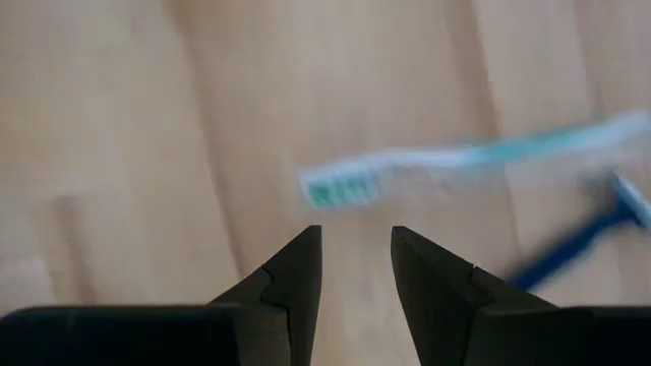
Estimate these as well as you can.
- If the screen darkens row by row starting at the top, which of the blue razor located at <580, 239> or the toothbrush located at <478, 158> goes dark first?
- The toothbrush
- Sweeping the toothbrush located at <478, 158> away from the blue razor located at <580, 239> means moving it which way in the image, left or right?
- Left
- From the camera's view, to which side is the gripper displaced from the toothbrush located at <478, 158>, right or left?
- Left
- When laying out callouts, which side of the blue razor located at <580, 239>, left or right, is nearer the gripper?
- Left
